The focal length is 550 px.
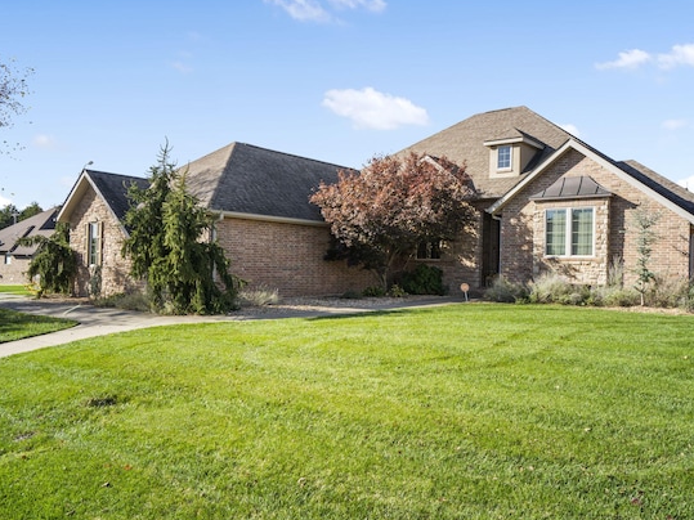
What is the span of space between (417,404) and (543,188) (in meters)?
14.6

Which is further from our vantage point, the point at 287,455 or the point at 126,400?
the point at 126,400

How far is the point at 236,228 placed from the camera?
61.1ft

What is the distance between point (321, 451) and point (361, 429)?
0.57 metres

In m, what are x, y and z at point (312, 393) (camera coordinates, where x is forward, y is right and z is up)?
(6.40, -0.40, -1.55)

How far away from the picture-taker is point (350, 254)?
21231 mm

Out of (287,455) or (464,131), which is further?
(464,131)

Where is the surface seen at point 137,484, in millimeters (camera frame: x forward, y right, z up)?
(4505, -1692, -1815)

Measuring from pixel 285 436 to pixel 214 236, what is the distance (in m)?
13.4

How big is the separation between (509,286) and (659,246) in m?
4.65

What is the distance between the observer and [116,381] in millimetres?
7424

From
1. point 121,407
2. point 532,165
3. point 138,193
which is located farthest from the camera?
point 532,165

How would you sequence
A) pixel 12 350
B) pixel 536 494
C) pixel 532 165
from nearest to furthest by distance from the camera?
1. pixel 536 494
2. pixel 12 350
3. pixel 532 165

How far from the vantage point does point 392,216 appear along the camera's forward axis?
61.8 feet

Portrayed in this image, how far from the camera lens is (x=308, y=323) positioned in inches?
466

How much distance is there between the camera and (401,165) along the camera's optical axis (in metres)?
19.9

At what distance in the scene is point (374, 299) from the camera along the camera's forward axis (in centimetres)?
2001

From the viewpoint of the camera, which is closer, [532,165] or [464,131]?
[532,165]

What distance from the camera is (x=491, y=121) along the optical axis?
24.9 meters

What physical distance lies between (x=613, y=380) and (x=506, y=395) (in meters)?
1.57

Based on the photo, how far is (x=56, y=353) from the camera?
31.5 ft

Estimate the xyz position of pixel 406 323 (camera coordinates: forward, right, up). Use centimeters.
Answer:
(1145, 124, -133)

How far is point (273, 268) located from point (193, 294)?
193 inches
